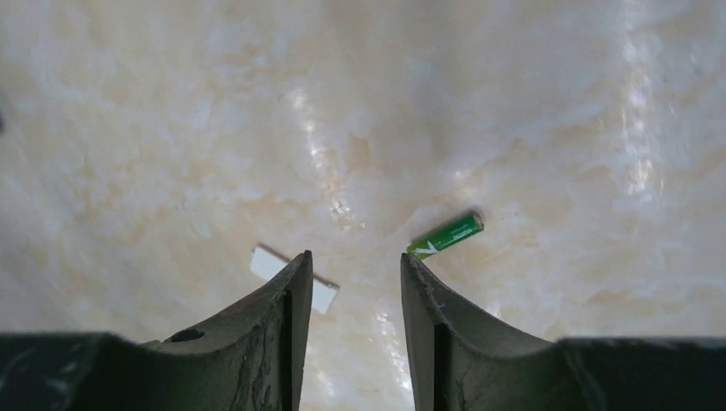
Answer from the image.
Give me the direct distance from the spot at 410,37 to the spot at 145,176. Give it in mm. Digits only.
201
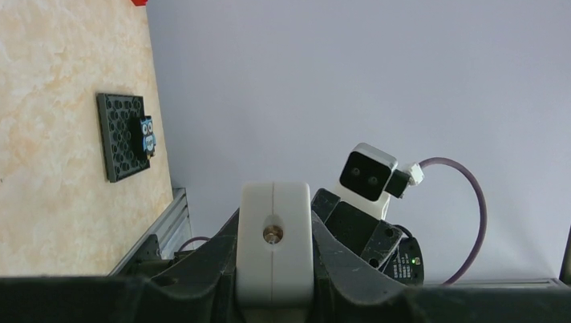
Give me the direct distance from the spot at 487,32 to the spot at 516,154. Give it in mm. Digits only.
283
